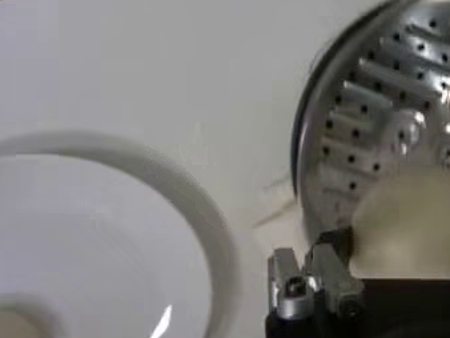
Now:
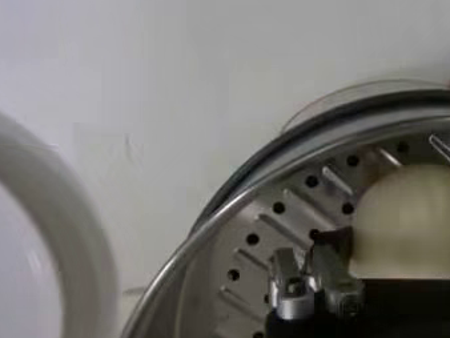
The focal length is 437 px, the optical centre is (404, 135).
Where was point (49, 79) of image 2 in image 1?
[129, 95]
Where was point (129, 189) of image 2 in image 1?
[211, 156]
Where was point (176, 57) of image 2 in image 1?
[211, 50]
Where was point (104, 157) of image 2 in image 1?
[186, 139]
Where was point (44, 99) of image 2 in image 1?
[130, 111]
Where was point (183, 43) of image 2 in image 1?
[212, 38]
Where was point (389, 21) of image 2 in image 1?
out of view
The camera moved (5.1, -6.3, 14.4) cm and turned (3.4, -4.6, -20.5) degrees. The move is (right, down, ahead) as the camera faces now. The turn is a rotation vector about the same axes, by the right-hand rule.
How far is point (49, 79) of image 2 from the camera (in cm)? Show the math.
Match in image 1: (129, 95)
Lens distortion: small
Corrected for the turn = (129, 95) rotated by (-3.4, 4.6, 20.5) degrees = (202, 39)
Parallax in x = 202 - 49 = 153 px
Pixels from centre = 202 - 404 = -202 px
Depth = (focal length · move right - pixels from centre · move ahead) / parallax = (437 · 5.1 - (-202) · 14.4) / 153 = (2228.7 - (-2908.8)) / 153 = 5137.5 / 153 = 33.6 cm
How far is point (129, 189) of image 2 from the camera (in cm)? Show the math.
Match in image 1: (211, 156)
Lens distortion: small
Corrected for the turn = (211, 156) rotated by (-3.4, 4.6, 20.5) degrees = (251, 120)
Parallax in x = 251 - 129 = 122 px
Pixels from centre = 251 - 404 = -153 px
Depth = (focal length · move right - pixels from centre · move ahead) / parallax = (437 · 5.1 - (-153) · 14.4) / 122 = (2228.7 - (-2203.2)) / 122 = 4431.9 / 122 = 36.3 cm
